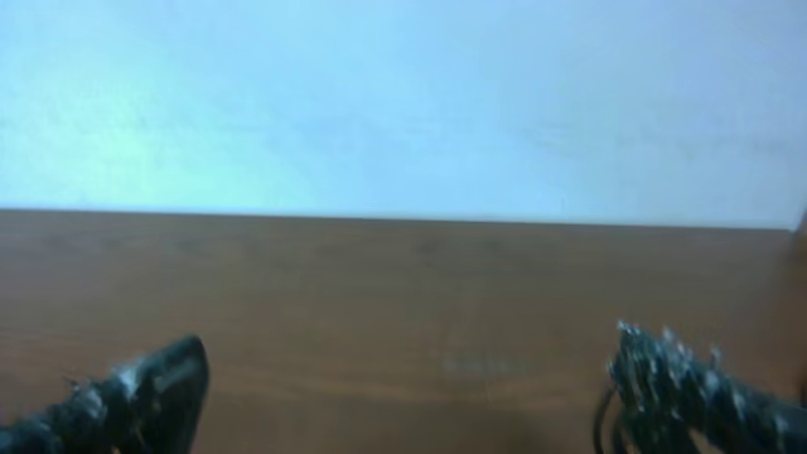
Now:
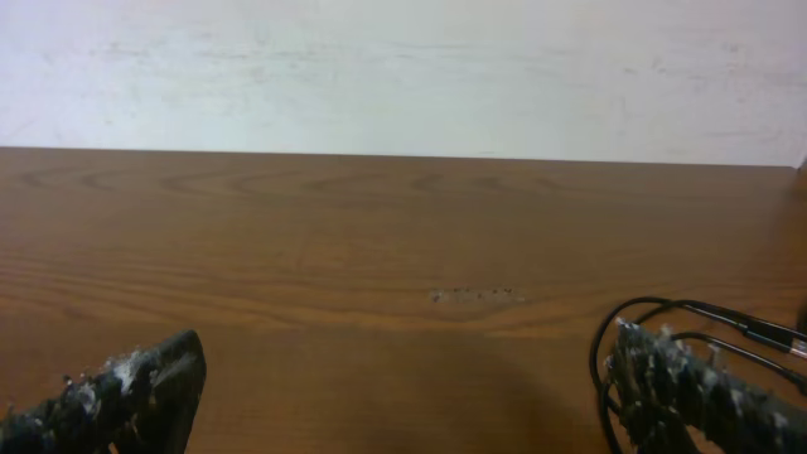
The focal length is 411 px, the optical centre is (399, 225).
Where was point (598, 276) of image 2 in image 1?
[602, 344]
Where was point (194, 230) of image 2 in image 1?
[207, 293]
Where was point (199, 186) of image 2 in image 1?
[213, 248]
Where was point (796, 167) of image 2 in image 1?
[793, 230]
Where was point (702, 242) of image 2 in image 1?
[705, 308]
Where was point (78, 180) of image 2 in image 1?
[98, 242]
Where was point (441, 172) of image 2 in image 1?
[446, 235]
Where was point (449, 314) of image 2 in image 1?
[455, 384]
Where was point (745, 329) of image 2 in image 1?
hidden
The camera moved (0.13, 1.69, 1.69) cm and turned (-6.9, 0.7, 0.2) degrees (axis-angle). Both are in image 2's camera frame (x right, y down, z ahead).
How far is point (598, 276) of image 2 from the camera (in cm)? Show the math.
In image 1: (602, 344)
Lens distortion: small
Corrected for the turn = (602, 344) rotated by (6.9, -0.7, -0.2) degrees = (591, 291)
Disparity in y = 291 - 276 = 15 px
Pixels from centre = 291 - 225 = 66 px
Depth = (focal length * move down - pixels from centre * move ahead) / disparity = (411 * 1.69 - 66 * 1.69) / 15 = (694.59 - 111.54) / 15 = 583.05 / 15 = 38.9 cm
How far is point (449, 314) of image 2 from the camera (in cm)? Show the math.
In image 1: (455, 384)
Lens distortion: small
Corrected for the turn = (455, 384) rotated by (6.9, -0.7, -0.2) degrees = (448, 329)
Disparity in y = 329 - 314 = 15 px
Pixels from centre = 329 - 225 = 104 px
Depth = (focal length * move down - pixels from centre * move ahead) / disparity = (411 * 1.69 - 104 * 1.69) / 15 = (694.59 - 175.76) / 15 = 518.83 / 15 = 34.6 cm
